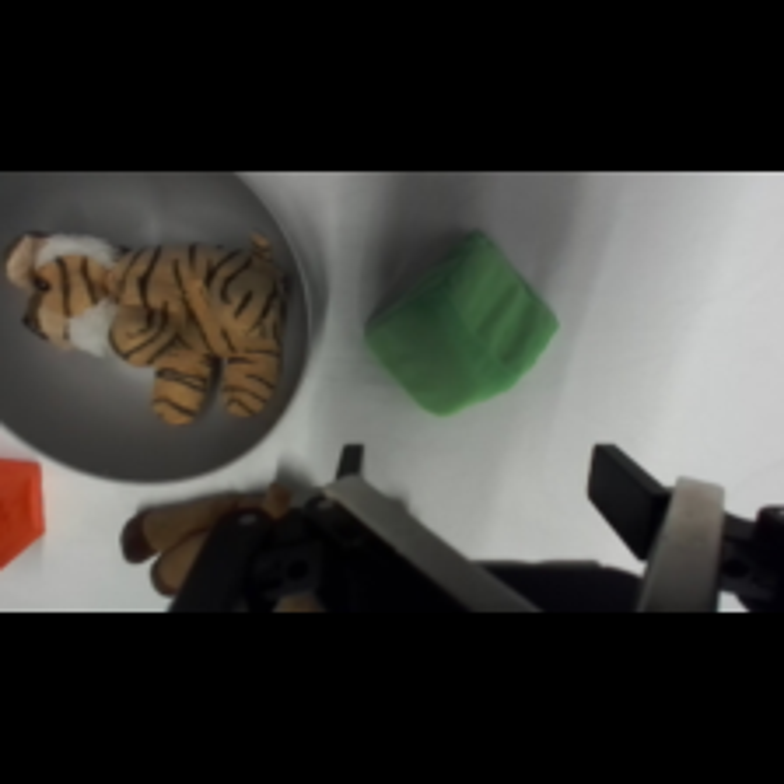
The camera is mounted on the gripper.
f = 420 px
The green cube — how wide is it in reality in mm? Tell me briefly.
Approximately 94mm.
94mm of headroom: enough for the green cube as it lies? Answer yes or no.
yes
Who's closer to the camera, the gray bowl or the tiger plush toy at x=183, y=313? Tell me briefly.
The tiger plush toy is nearer the lens.
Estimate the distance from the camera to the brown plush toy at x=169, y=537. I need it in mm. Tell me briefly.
Somewhere near 274mm.
